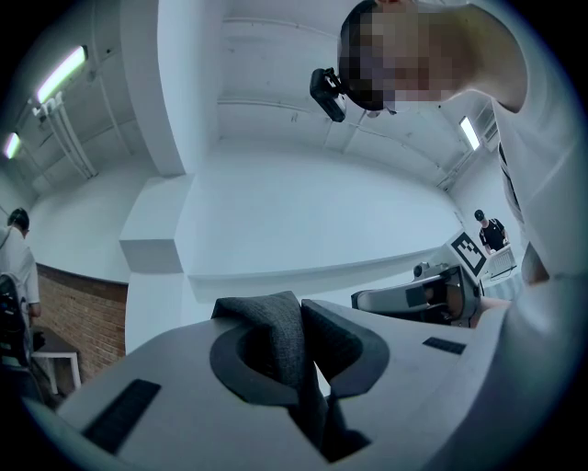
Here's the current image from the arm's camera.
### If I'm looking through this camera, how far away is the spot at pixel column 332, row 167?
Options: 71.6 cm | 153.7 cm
153.7 cm

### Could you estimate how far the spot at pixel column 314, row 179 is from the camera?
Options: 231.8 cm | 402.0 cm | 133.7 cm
133.7 cm

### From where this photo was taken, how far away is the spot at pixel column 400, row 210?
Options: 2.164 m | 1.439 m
1.439 m

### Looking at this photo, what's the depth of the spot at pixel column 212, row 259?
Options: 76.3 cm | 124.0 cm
76.3 cm

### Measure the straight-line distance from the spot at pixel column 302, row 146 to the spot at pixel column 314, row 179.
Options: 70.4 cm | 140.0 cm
70.4 cm

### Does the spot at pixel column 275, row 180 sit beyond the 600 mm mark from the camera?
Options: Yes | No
Yes

